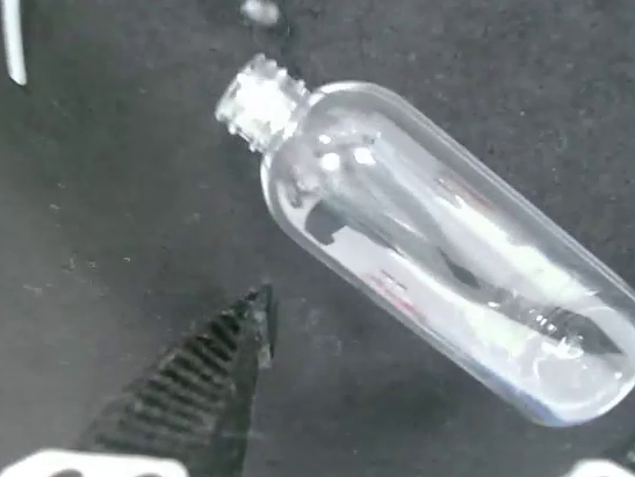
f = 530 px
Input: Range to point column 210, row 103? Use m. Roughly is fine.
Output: 0.14 m
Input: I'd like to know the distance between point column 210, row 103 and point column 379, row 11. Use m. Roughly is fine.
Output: 0.05 m
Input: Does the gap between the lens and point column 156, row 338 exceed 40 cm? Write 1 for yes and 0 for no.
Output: 0
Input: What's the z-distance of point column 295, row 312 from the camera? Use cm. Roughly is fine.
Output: 17 cm
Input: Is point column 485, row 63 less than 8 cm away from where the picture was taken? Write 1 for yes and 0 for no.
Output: 0
